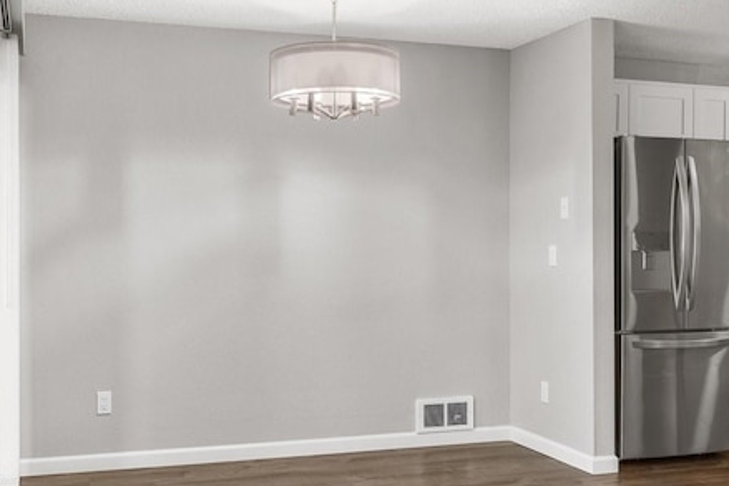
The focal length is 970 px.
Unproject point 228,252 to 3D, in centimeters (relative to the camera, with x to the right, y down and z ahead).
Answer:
(-76, 6, 541)

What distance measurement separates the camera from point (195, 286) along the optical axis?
5.35 meters

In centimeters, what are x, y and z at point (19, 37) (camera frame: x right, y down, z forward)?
(-160, -95, 453)

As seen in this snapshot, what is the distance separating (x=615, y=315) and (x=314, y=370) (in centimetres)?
172

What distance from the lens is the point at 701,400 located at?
535cm

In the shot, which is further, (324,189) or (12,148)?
(324,189)

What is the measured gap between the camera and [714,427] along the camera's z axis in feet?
17.7

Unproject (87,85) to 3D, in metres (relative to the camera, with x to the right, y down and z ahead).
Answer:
(-1.47, -0.83, 5.17)

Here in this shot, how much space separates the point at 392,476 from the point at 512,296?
4.96 feet

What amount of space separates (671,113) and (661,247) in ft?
3.45

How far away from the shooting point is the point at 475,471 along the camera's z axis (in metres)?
5.13

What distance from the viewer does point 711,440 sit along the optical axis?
5.38 metres

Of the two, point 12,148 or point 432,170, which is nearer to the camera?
point 12,148

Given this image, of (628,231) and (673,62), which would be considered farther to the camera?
(673,62)

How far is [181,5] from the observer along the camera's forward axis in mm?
4918

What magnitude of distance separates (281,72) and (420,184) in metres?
1.77

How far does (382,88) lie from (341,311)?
1807 millimetres

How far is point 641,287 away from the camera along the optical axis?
17.1ft

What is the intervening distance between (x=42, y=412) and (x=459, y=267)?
2.51 meters

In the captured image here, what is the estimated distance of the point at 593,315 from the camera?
16.7 feet

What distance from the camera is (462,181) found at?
19.3 ft
